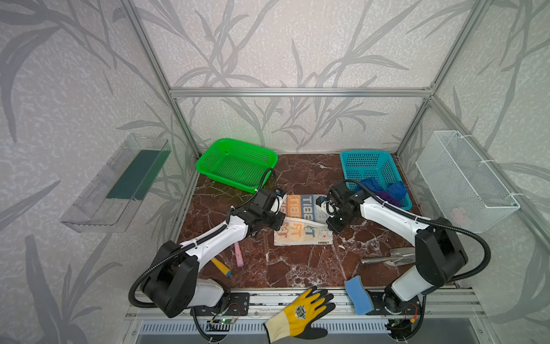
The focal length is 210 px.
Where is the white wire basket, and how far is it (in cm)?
(479, 202), 61.7 cm
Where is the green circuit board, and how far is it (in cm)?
(218, 321), 71.7 cm
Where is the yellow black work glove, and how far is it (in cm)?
(297, 320), 70.1 cm
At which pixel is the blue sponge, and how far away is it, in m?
(363, 303), 0.724 m
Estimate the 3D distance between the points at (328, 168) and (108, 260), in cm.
99.0
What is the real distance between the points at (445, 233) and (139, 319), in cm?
97.8
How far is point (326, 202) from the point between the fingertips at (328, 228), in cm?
14.0
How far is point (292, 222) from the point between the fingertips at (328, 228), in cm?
15.4
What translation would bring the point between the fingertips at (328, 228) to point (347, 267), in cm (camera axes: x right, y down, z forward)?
6.5, 14.4, -3.6
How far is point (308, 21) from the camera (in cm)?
78.0
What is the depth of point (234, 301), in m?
0.749
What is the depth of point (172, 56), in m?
0.863
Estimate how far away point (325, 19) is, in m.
0.775
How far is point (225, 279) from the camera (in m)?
0.811
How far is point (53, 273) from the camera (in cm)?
51.4
